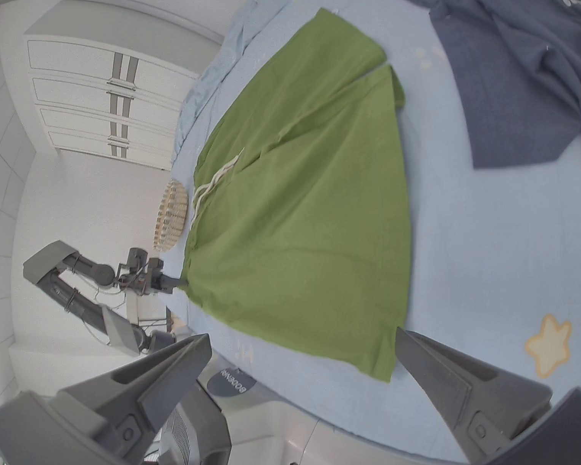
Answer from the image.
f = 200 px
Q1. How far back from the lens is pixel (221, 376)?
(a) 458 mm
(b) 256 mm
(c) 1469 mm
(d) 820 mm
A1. (b)

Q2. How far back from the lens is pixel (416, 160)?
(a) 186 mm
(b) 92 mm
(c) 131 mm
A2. (c)

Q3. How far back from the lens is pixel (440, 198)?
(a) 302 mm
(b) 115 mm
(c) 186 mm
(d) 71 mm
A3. (b)

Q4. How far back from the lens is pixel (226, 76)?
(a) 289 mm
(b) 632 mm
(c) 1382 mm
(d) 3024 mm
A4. (b)

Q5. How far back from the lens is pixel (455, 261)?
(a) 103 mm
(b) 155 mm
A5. (a)

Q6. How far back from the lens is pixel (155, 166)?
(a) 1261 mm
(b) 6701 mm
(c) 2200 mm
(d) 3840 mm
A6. (c)

